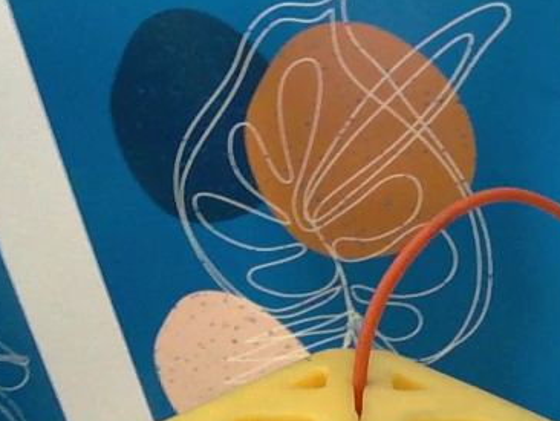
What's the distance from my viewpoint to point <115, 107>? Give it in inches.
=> About 18.9 in
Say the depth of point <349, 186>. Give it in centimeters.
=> About 40.2 cm
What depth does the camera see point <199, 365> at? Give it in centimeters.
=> About 53.6 cm
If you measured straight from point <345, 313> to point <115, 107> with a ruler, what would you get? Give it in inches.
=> About 9.3 in
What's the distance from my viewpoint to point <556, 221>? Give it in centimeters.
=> About 34.1 cm
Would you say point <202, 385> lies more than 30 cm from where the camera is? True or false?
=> True
